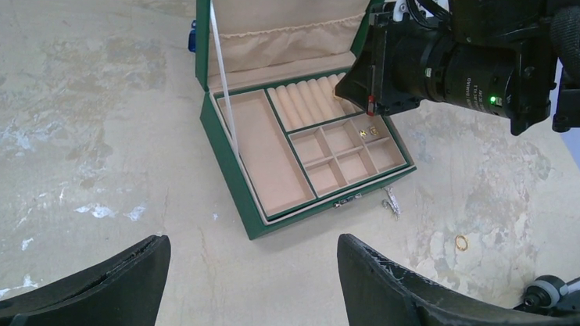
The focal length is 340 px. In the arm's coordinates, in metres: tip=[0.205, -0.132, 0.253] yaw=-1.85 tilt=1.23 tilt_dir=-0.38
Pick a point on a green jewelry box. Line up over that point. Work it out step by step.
Green jewelry box: pixel (324, 152)
Spot straight below the gripper: (200, 289)
Offset right in the picture ~ 0.134 m
Offset up in the picture ~ 0.162 m
Picture right, in the arm's axes = (cos(yaw), sin(yaw)) = (cos(-1.85), sin(-1.85)) = (-0.276, -0.961)
Picture up, in the arm's axes = (-sin(yaw), cos(yaw)) = (0.961, -0.276)
Move = offset right * picture right + offset up * picture up = 0.134 * (-0.276, -0.961) + 0.162 * (0.961, -0.276) = (0.119, -0.173) m
Target = tip + move = (0.205, -0.132) + (0.119, -0.173) = (0.324, -0.305) m
Distance to move = sqrt(0.119**2 + (-0.173)**2) = 0.210 m
Lined up before the move (within 0.02 m)? 0.210 >= 0.02, so no
